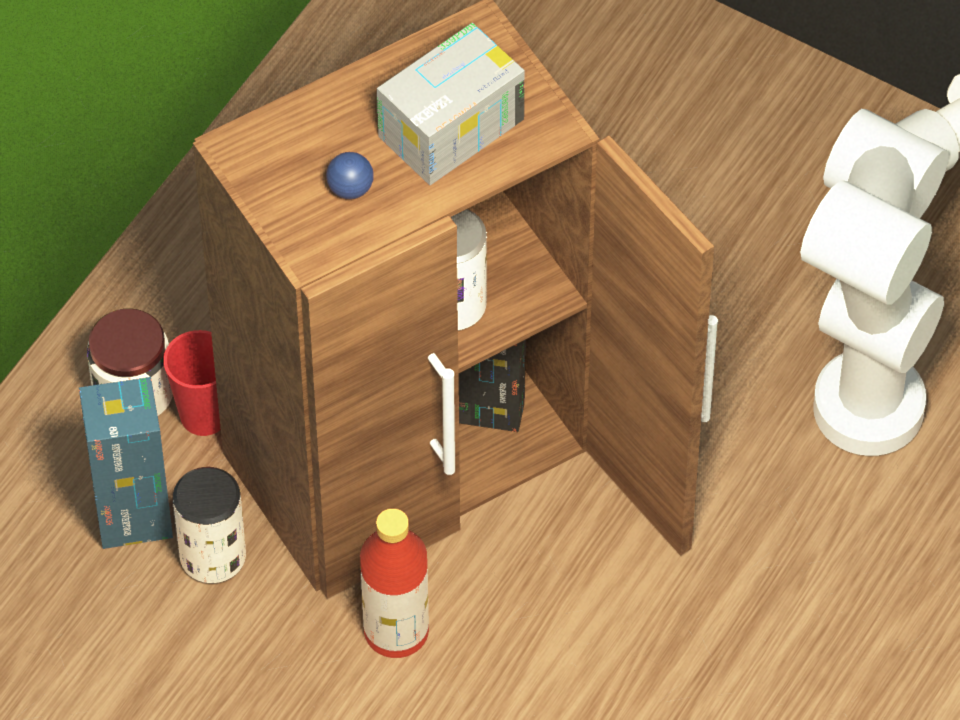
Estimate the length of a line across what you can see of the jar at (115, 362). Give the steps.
True size ≈ 7.6 cm
Edges: (89, 365), (163, 359)
Size in pixels = √((163 - 89)² + (365 - 359)²) = 74 px
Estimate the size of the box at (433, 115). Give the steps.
True size ≈ 13.8 cm
Edges: (389, 146), (512, 60)
Size in pixels = √((512 - 389)² + (146 - 60)²) = 150 px
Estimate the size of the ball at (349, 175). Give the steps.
True size ≈ 4.2 cm
Edges: (326, 175), (373, 175)
Size in pixels = 373 - 326 = 47 px
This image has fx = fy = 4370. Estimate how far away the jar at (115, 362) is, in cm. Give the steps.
Distance from the camera = focal length · true size / size in pixels = 4370 · 7.6 / 74 = 448.8 cm
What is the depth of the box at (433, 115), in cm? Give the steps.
Distance from the camera = focal length · true size / size in pixels = 4370 · 13.8 / 150 = 402.0 cm
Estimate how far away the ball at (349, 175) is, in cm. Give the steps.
Distance from the camera = focal length · true size / size in pixels = 4370 · 4.2 / 47 = 390.5 cm
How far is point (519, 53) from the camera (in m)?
4.035
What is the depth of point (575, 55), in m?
4.704
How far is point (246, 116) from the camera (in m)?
3.996
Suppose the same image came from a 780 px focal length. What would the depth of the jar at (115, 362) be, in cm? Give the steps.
Distance from the camera = focal length · true size / size in pixels = 780 · 7.6 / 74 = 80.1 cm
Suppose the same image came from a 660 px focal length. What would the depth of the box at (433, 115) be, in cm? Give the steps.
Distance from the camera = focal length · true size / size in pixels = 660 · 13.8 / 150 = 60.7 cm
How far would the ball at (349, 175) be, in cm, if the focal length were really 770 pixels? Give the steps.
Distance from the camera = focal length · true size / size in pixels = 770 · 4.2 / 47 = 68.8 cm
